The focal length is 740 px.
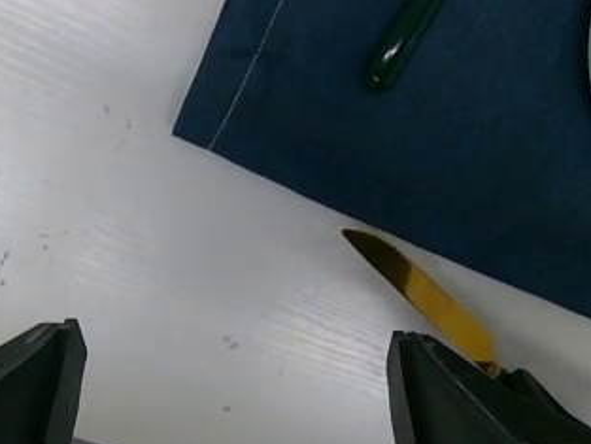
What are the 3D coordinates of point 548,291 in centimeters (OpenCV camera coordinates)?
(13.1, 3.7, 39.0)

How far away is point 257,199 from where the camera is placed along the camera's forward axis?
1.157 ft

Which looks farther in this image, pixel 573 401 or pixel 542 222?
pixel 573 401

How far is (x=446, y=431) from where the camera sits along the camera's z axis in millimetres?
113

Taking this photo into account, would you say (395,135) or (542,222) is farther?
(542,222)

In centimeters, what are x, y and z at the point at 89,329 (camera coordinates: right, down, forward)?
(-10.3, 5.4, 36.4)

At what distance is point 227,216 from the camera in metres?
0.354

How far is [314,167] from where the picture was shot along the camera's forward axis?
0.349m

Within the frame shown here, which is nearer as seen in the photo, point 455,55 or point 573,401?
point 455,55

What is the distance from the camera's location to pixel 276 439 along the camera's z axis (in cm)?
40.2

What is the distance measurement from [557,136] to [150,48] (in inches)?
7.66

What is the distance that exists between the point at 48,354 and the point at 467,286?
28.4 centimetres

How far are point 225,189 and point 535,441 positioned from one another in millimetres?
270

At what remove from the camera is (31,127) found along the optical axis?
1.071ft

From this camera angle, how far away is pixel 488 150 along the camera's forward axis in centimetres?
35.8

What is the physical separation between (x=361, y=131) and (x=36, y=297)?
175mm

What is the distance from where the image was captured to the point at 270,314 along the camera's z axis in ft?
1.231
